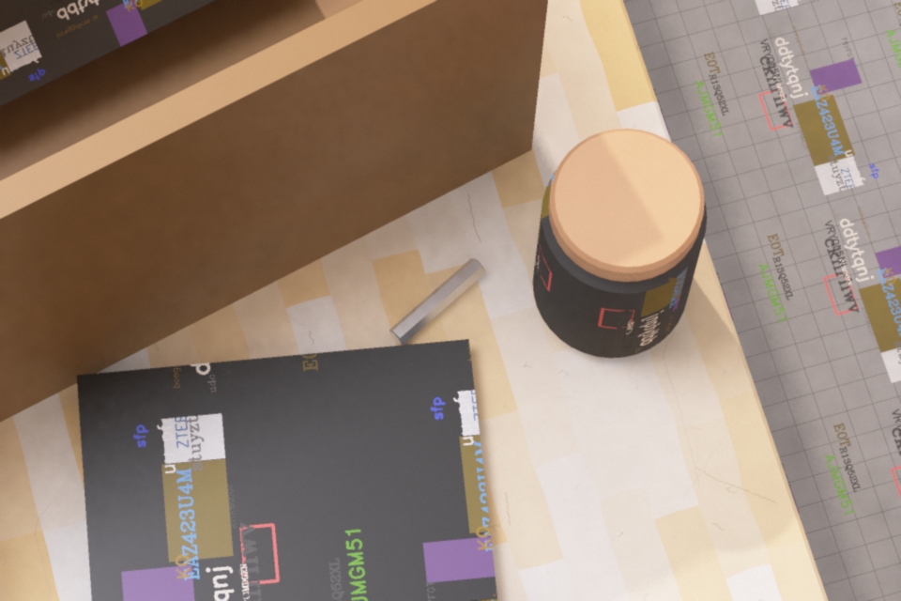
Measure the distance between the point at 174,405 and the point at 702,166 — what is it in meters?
1.000

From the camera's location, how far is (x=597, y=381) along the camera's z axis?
1402mm

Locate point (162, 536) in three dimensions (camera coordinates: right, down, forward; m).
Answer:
(-0.125, 0.103, 1.362)

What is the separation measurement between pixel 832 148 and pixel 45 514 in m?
1.077

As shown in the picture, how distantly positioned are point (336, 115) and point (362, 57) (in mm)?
47

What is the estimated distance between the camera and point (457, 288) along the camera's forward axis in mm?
1407

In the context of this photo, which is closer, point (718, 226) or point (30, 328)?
point (30, 328)

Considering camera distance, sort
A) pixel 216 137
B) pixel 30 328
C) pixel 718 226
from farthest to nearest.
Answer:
pixel 718 226 → pixel 30 328 → pixel 216 137

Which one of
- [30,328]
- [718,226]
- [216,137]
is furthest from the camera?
[718,226]

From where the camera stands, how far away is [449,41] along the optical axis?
1266 mm

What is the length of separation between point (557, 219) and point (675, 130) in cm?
103.6

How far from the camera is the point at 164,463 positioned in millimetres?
1373

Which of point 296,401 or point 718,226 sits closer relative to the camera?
point 296,401

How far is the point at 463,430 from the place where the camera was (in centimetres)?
138.0

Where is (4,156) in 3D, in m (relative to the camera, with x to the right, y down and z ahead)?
(-0.204, -0.066, 1.429)

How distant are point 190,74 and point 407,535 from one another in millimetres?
243

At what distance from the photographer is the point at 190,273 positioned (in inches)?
53.11

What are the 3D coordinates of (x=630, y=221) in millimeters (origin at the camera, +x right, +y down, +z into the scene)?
(75, -33, 1306)

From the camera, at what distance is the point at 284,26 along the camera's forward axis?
1.453 m

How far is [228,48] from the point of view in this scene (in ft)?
4.752

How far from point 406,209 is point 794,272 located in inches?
36.05

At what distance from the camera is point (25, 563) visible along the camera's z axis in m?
1.370
